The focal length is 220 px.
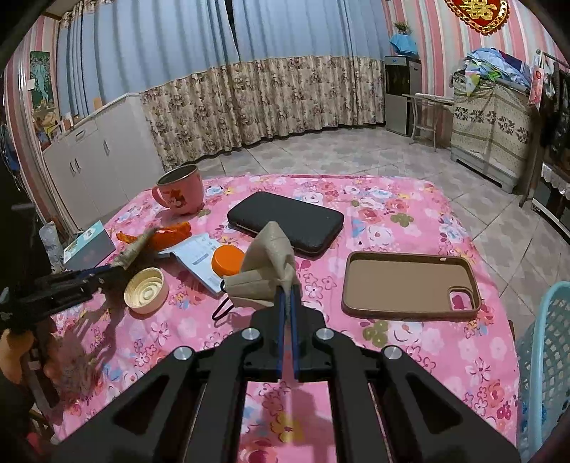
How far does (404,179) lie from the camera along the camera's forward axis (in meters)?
0.353

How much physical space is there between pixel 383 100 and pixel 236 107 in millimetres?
1860

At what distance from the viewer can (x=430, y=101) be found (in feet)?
5.222

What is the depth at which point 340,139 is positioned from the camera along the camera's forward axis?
6.961 feet

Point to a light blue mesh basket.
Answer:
(545,356)

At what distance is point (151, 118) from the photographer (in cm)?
159.8

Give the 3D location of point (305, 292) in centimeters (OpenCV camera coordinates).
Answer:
(1.8, 5.6, 20.7)

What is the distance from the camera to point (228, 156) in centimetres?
210.4

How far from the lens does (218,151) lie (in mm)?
2195

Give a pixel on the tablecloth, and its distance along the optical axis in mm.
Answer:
[410, 342], 145 mm

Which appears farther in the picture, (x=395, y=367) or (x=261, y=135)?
(x=261, y=135)

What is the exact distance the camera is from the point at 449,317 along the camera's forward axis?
152 millimetres

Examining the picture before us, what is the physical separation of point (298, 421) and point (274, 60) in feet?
8.266

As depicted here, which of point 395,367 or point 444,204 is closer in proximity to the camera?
point 395,367

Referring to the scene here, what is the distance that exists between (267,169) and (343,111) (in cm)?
144.2

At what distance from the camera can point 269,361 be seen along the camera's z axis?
0.067m

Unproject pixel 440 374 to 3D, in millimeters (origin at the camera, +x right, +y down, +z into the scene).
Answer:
(123, 112, 114)

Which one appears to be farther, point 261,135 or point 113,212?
point 261,135

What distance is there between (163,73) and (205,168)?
3.646ft
